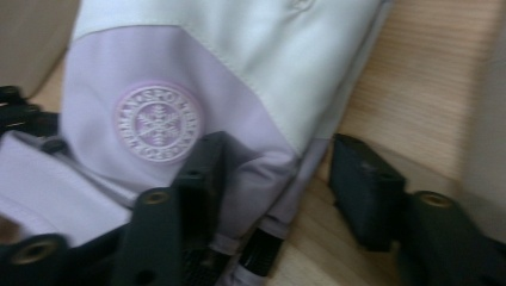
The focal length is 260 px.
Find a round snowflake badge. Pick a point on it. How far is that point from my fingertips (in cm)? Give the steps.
Where the fingertips would meet: at (272, 162), depth ≈ 11.2 cm
Round snowflake badge: at (159, 124), depth ≈ 9.2 cm
Forward = object depth - fingertip depth = 9.2 - 11.2 = -2.0 cm
Right of the fingertips ≈ -4.2 cm
Down from the fingertips ≈ -1.5 cm
Distance = √(forward² + right² + down²) = √((-2.0)² + (-4.2)² + (-1.5)²) = 4.9 cm
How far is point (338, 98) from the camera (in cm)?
10.1
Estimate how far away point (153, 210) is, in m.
0.063
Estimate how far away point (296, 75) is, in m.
0.085
